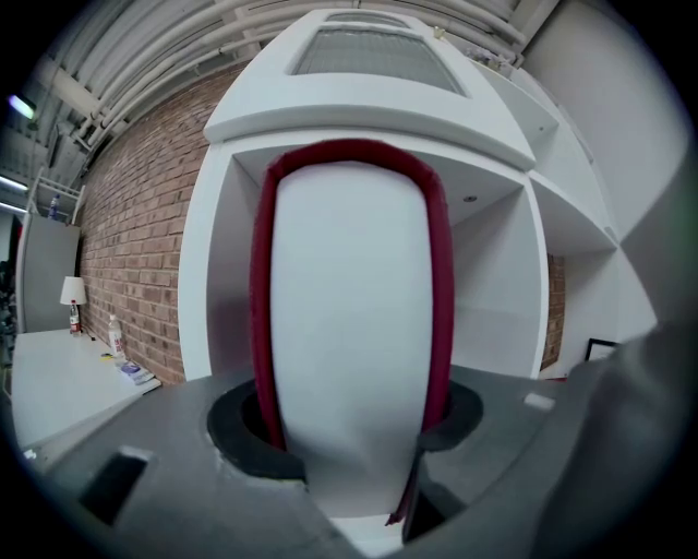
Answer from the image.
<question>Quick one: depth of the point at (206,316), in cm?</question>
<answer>8.3</answer>
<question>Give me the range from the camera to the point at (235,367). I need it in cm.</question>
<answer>10.4</answer>
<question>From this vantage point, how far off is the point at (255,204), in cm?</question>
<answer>13.4</answer>
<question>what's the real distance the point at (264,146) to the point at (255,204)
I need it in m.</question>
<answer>0.056</answer>
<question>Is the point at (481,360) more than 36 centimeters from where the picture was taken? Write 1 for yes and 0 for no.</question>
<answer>0</answer>
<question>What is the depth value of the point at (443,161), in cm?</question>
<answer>10.0</answer>
